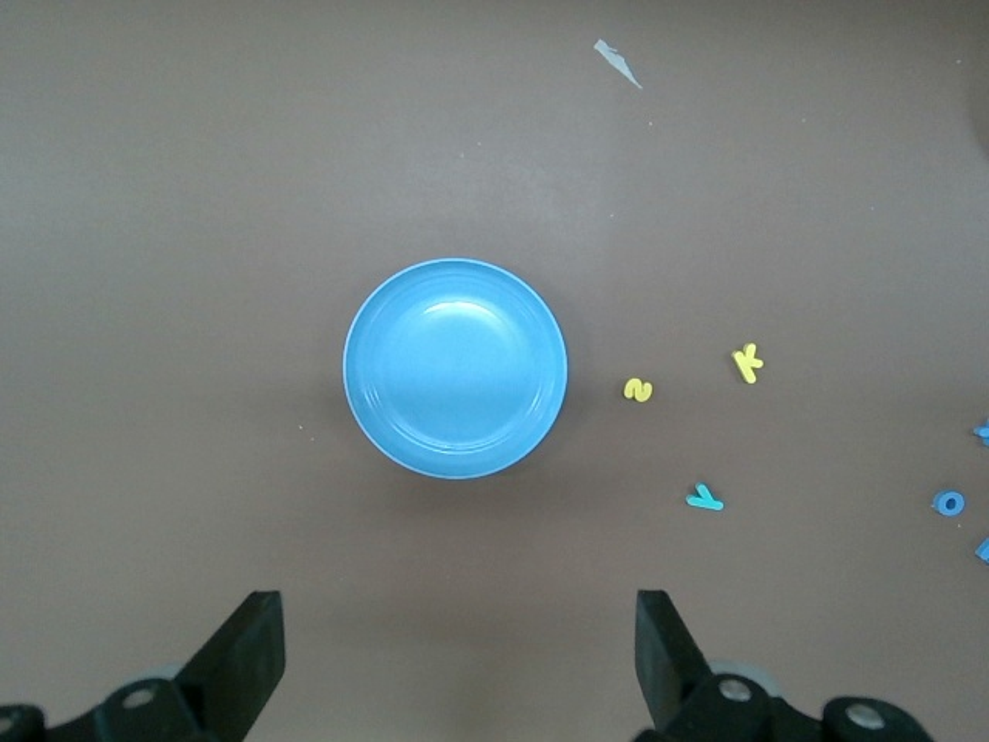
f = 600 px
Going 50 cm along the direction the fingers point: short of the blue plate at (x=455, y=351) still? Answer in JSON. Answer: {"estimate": false}
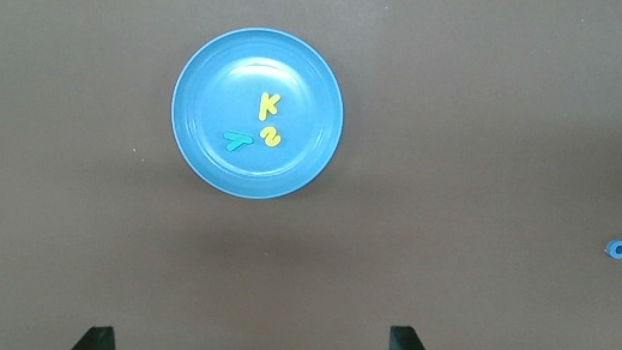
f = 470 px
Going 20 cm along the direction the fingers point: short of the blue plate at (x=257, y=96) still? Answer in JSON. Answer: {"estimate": true}
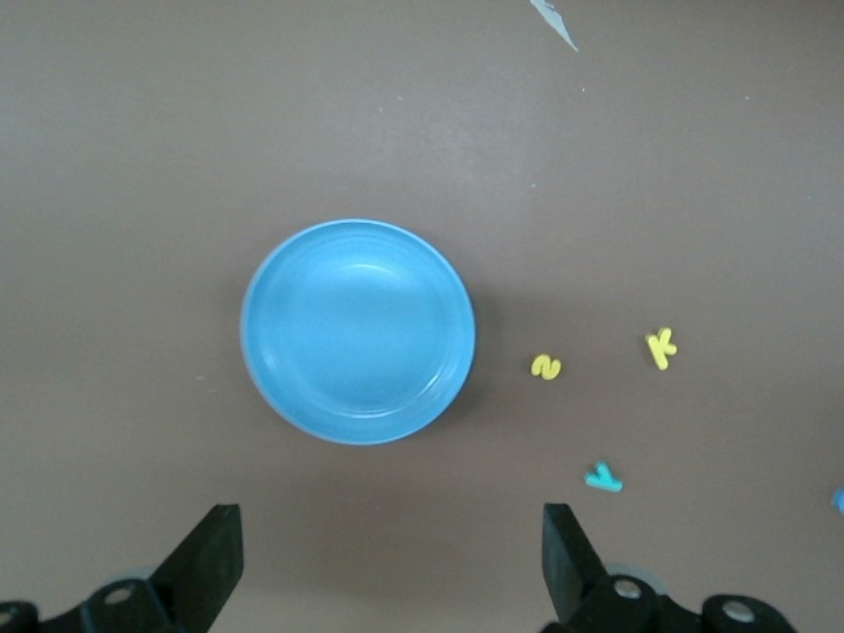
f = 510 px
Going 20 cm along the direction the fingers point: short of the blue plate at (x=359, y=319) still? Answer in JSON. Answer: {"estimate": true}
